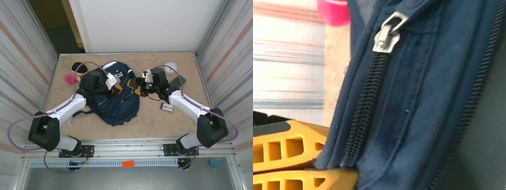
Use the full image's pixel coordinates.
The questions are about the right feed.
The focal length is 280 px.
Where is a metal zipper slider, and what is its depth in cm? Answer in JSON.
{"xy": [387, 31], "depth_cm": 11.6}
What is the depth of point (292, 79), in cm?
71.6
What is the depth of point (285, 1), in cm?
67.9
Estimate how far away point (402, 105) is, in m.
0.109
